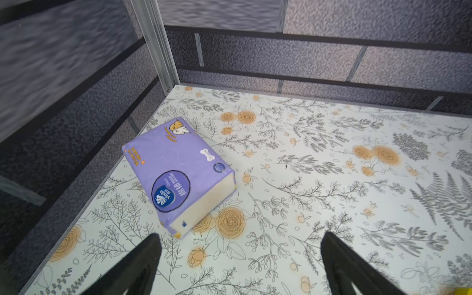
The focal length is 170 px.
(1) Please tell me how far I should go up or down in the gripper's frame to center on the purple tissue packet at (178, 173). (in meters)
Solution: Down by 0.029 m
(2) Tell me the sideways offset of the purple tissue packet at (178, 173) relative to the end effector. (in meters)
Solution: Left by 0.071 m
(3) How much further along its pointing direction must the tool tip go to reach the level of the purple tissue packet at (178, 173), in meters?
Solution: 0.102 m
